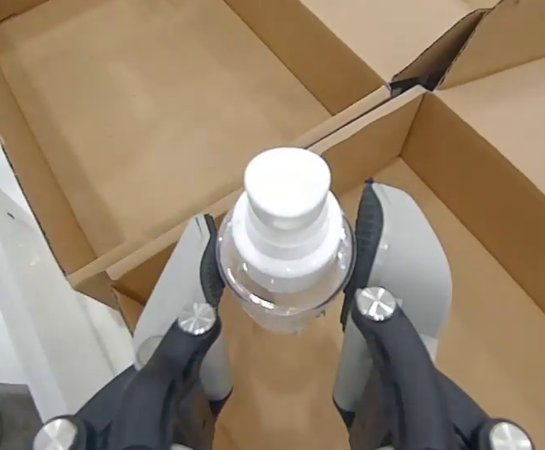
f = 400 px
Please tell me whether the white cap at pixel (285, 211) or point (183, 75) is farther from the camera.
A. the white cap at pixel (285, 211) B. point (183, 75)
B. point (183, 75)

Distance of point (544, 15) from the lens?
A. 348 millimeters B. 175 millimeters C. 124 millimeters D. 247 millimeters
D. 247 millimeters

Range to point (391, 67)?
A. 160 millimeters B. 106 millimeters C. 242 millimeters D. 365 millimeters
C. 242 millimeters

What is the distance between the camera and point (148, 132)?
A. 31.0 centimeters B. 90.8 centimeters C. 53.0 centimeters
A. 31.0 centimeters

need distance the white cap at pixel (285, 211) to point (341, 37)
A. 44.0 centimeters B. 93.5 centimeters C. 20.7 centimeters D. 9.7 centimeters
C. 20.7 centimeters

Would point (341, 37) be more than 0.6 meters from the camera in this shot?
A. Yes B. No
B. No

